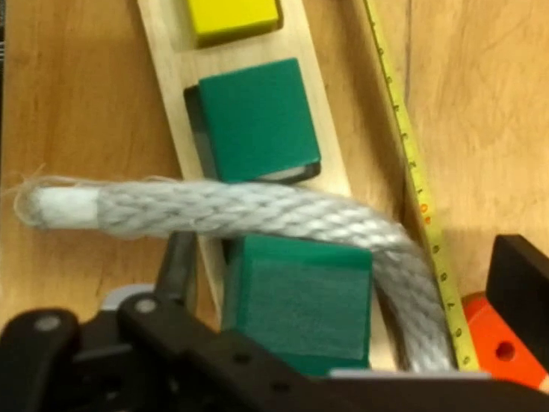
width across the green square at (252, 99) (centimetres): 3.2
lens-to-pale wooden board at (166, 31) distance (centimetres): 18.0
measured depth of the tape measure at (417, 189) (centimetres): 18.7
